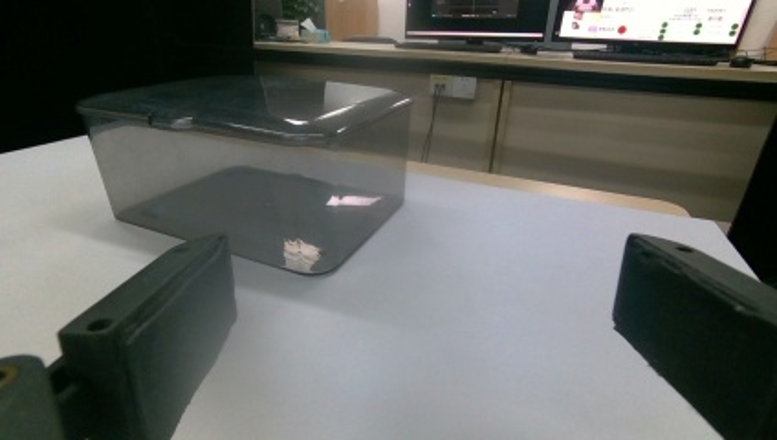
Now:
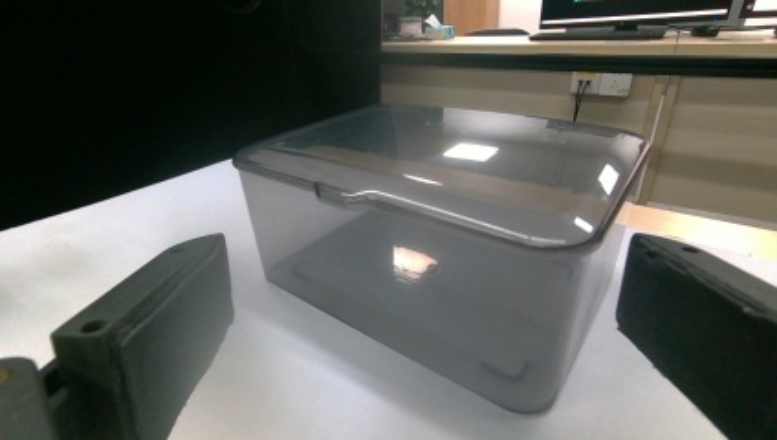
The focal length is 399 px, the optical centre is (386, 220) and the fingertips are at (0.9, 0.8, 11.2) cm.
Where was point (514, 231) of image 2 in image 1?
[276, 131]
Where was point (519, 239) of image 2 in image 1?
[279, 135]
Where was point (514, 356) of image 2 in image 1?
[304, 236]
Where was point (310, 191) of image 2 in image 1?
[146, 125]
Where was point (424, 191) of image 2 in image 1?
[229, 115]
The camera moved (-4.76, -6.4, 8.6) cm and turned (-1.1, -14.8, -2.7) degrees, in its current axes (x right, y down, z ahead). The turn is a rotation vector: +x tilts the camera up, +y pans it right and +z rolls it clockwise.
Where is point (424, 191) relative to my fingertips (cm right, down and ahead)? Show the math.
Match in image 1: (229, 115)
Lens distortion: small
With the camera's turn undone = (229, 115) rotated by (1.1, 14.8, 2.7) degrees = (344, 109)
Parallax in y = 109 - 191 = -82 px
Pixels from centre = 109 - 220 = -111 px
Depth = (focal length · move down - pixels from centre · move ahead) / parallax = (399 · (-6.4) - (-111) · 8.6) / (-82) = (-2553.6 - (-954.6)) / (-82) = -1599 / (-82) = 19.5 cm
Right of the camera = (x - centre x) · depth / focal length = (424 - 386) · 19.5 / 399 = 1.9 cm
Down from the camera = (y - centre y) · depth / focal length = (191 - 220) · 19.5 / 399 = -1.4 cm
Offset = (right, down, depth) - fingertips = (1.9, -1.4, 19.5) - (0.9, 0.8, 11.2) = (1.0, -2.2, 8.3) cm
Between the fingers? no
